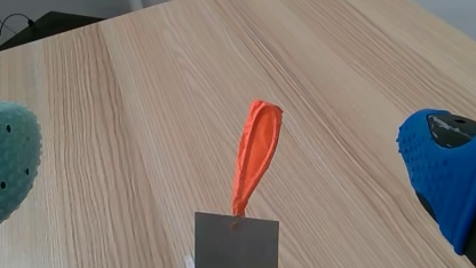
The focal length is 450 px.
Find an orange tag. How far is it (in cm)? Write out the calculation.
Pixel: (261, 132)
Edge pixels: (237, 215), (269, 104)
Size in the image = sqrt((269 - 237)**2 + (215 - 104)**2) = 116 px
Physical size ~ 5.6 cm
Depth = focal length * physical size / size in the image = 450 * 5.6 / 116 = 21.7 cm
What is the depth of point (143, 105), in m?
0.497
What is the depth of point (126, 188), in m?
0.409
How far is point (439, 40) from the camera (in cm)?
52.9
